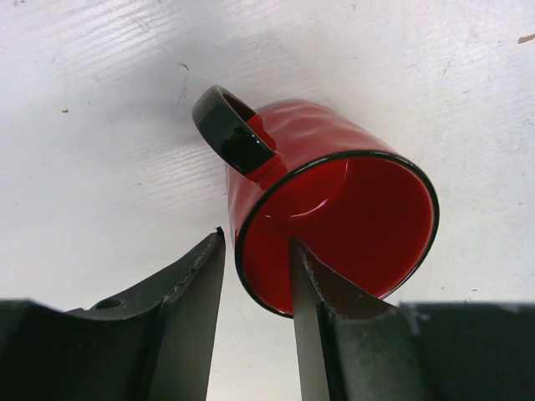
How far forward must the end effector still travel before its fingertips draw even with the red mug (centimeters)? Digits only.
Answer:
2.9
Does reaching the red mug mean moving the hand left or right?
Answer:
right
